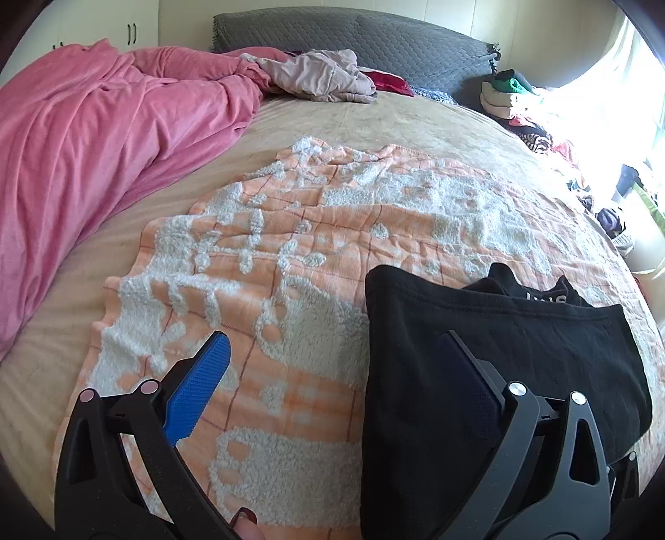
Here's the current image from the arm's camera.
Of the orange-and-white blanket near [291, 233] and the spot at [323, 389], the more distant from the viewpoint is the orange-and-white blanket near [291, 233].
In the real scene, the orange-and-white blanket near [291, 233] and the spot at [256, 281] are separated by 2.7 inches, point to point.
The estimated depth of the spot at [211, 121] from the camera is 15.9 inches.
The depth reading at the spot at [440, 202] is 13.1 inches.
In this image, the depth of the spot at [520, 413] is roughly 2.0 inches.
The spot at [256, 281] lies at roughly 8.2 inches from the camera.
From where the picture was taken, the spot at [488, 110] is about 51.0 inches away.
